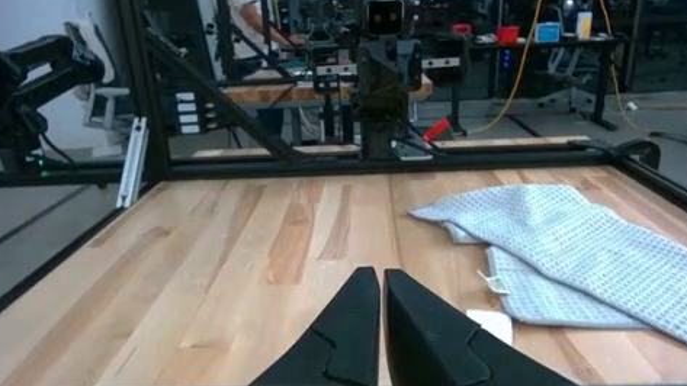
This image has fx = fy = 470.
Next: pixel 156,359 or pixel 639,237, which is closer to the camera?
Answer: Pixel 156,359 is closer.
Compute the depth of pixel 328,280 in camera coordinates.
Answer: Somewhere near 463 mm.
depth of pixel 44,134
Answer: Close to 806 mm.
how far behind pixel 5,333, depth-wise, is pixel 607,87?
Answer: 4178 mm, approximately.
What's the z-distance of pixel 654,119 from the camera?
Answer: About 4275 mm.
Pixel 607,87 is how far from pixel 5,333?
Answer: Straight line: 5193 mm.
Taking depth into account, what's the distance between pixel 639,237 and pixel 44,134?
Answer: Straight line: 896 mm.
